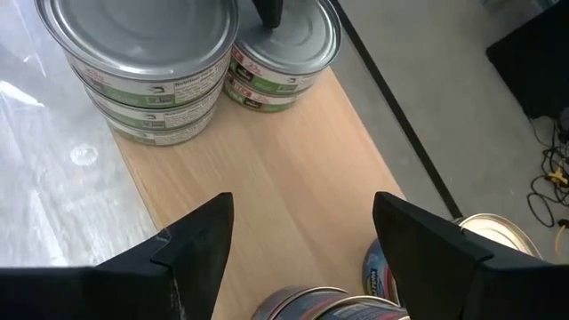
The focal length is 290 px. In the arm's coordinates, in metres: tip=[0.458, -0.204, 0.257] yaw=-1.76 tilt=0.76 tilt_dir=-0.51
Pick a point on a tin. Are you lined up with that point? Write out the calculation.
Tin: pixel (127, 39)
Spot straight below the gripper: (252, 235)
Offset right in the picture ~ -0.080 m
Offset up in the picture ~ 0.075 m
Picture right, in the arm's axes = (cos(yaw), sin(yaw)) = (cos(-1.76), sin(-1.76)) = (-0.188, -0.982)
Picture up, in the arm's axes = (-sin(yaw), cos(yaw)) = (0.982, -0.188)
Move = offset right * picture right + offset up * picture up = -0.080 * (-0.188, -0.982) + 0.075 * (0.982, -0.188) = (0.089, 0.064) m
Goal = tip + move = (0.458, -0.204) + (0.089, 0.064) = (0.547, -0.140) m
Length of the move = sqrt(0.089**2 + 0.064**2) = 0.110 m
Lined up (within 0.02 m)? 0.110 >= 0.02, so no
